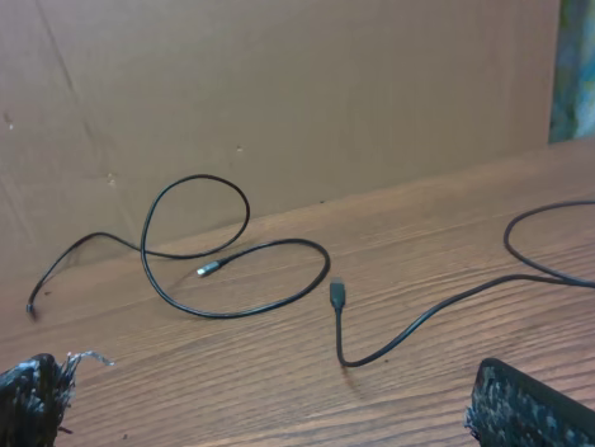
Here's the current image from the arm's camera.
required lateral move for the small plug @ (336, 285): right
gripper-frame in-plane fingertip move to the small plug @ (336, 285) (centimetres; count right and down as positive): [6.2, 16.1]
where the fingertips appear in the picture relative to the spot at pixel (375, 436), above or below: above
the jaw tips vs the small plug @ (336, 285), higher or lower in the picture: lower
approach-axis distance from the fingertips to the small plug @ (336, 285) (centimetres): 29.2
